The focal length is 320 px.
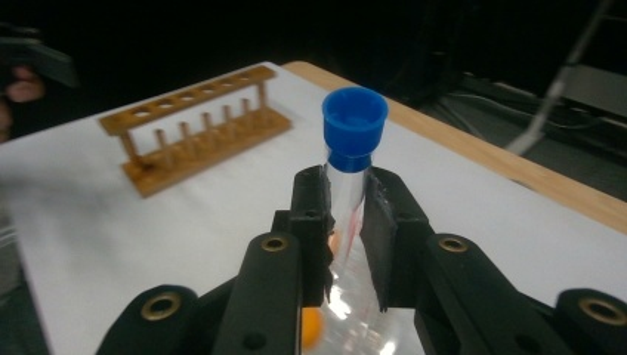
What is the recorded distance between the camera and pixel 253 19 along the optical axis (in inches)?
51.08

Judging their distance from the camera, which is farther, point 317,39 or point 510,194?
point 317,39

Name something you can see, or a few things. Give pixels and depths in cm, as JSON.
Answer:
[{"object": "blue-capped test tube", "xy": [354, 148], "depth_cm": 7.3}]

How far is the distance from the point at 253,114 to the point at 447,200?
0.311m

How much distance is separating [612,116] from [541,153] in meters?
0.560

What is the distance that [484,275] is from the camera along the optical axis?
0.060 meters

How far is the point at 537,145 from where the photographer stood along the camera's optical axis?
5.252 feet

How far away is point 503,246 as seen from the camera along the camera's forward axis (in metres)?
0.348

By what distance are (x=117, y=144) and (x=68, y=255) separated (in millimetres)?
201

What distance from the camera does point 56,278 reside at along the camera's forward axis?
0.307 meters

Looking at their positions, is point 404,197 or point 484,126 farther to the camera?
point 484,126

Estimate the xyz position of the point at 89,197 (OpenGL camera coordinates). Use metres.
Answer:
(-0.273, -0.025, -0.390)

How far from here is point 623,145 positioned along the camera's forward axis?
1586 mm

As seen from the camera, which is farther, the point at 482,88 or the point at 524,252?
the point at 482,88

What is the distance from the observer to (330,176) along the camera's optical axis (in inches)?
3.31

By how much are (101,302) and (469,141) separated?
1.775 feet

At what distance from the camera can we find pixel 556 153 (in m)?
1.552

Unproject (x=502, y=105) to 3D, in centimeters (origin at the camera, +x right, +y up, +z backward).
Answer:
(111.9, 42.2, -189.2)
